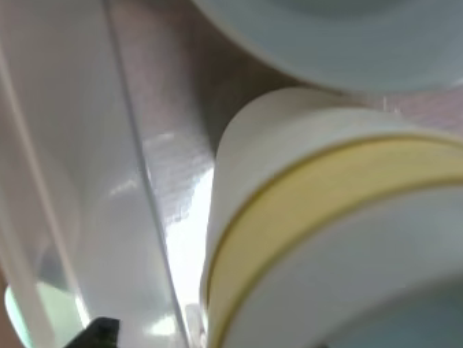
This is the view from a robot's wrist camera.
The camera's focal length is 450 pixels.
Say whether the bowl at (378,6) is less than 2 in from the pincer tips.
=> no
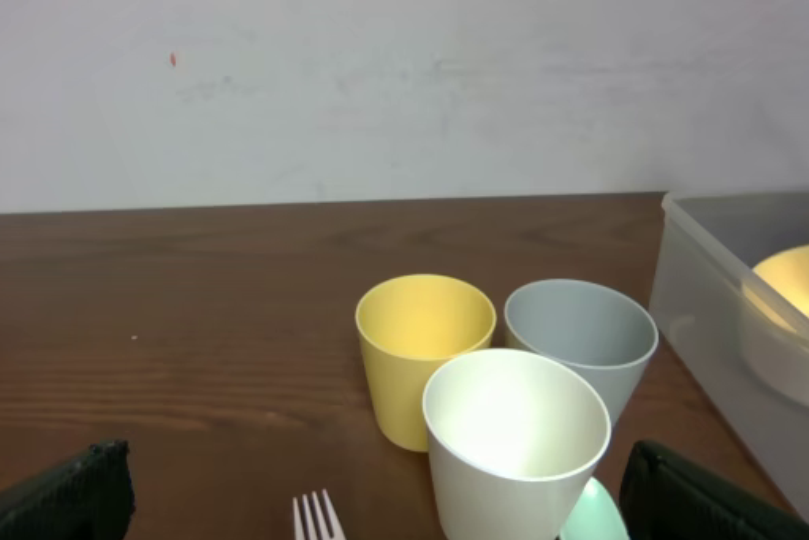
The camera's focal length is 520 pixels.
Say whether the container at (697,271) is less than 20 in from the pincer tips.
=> yes
